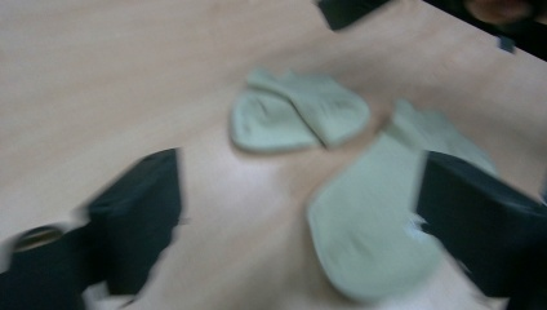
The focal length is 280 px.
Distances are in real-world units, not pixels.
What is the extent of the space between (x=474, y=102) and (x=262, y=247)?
0.267 metres

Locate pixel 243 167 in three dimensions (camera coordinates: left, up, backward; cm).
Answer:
(2.0, -0.8, -18.3)

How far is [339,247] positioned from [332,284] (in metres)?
0.021

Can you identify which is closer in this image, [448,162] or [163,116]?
[448,162]

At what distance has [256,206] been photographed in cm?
16.7

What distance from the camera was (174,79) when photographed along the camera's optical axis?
0.226 metres

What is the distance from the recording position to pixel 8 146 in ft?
0.538

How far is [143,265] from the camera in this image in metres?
0.066

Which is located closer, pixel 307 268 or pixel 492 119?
pixel 307 268

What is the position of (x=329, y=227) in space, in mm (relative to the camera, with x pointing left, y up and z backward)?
(-33, -43, -166)

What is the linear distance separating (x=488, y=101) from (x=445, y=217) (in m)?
0.285

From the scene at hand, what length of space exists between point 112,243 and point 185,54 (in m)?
0.224

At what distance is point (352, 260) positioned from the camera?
155mm

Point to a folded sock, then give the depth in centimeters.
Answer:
(297, 113), 22.4 centimeters

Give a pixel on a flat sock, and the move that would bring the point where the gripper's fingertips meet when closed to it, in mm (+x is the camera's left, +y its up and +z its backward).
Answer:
(374, 238), offset (-50, -42, -52)

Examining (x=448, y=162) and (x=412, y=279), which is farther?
(x=412, y=279)

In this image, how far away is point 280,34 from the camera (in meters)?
0.301

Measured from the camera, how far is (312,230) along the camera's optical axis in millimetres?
163

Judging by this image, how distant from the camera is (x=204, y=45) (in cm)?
26.3
